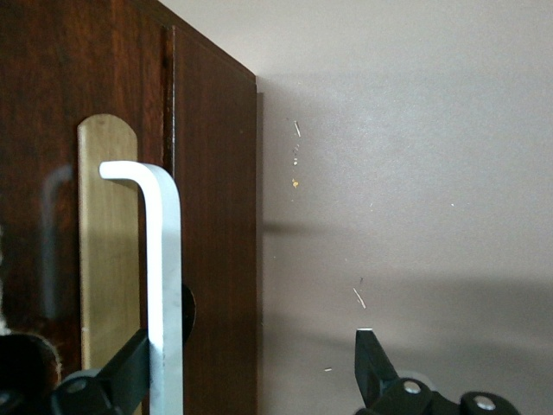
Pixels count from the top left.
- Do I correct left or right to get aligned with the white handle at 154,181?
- left
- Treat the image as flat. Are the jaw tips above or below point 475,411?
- above
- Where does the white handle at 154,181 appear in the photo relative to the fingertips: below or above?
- above
